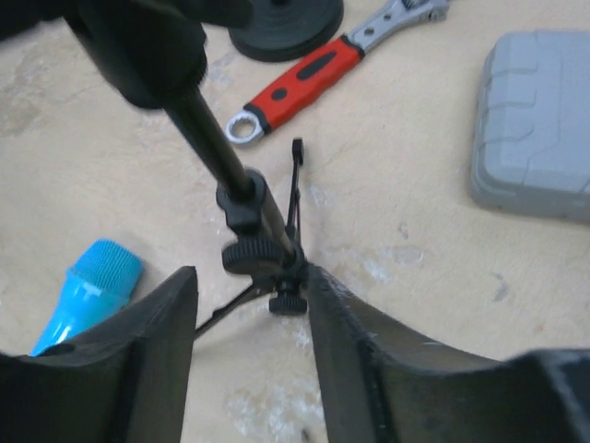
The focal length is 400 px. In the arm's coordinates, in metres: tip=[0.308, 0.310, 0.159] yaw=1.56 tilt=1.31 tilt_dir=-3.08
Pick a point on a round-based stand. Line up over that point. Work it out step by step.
Round-based stand: pixel (295, 25)
Spot straight below the gripper: (301, 360)
Error right in the image ≈ 0.016 m
Error up in the image ≈ 0.276 m
Image right, in the arm's axes = (cos(yaw), sin(yaw)) = (cos(1.56), sin(1.56)) = (0.011, 1.000)
Image up, in the arm's axes = (-sin(yaw), cos(yaw)) = (-1.000, 0.011)
Move = error right × image right + error up × image up = 0.016 × (0.011, 1.000) + 0.276 × (-1.000, 0.011) = (-0.276, 0.019) m
New position = tip + move = (0.308, 0.310) + (-0.276, 0.019) = (0.032, 0.329) m
Distance to move = √((-0.276)² + 0.019²) = 0.277 m
Lined up to begin with (within 0.02 m)? 0.277 ≥ 0.02, so no
